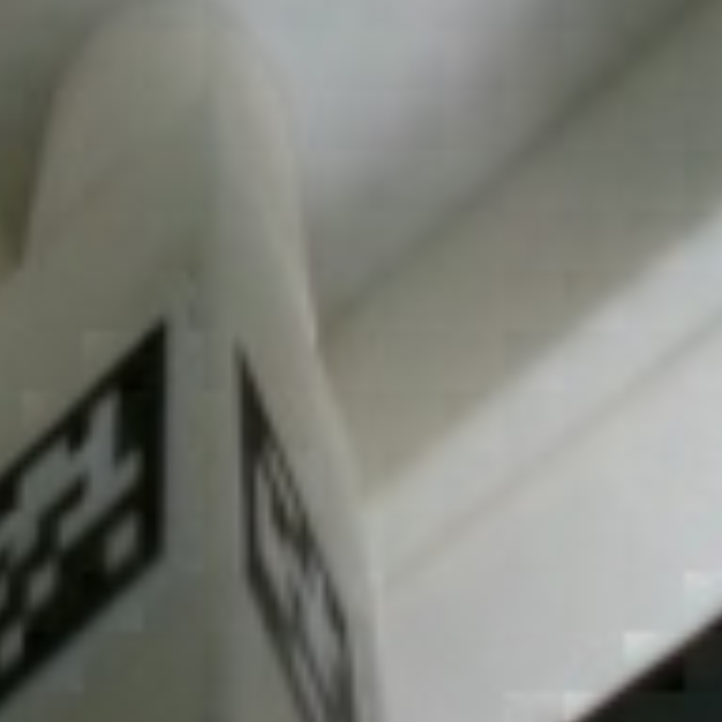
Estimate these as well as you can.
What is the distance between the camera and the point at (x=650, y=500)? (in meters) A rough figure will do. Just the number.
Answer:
0.14
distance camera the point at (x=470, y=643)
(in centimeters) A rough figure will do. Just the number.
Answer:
14
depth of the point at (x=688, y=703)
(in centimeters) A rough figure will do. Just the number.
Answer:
18
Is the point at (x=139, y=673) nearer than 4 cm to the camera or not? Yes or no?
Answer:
No
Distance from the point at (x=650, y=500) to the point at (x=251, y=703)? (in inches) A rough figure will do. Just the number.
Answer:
3
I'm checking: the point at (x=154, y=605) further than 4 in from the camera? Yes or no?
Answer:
No
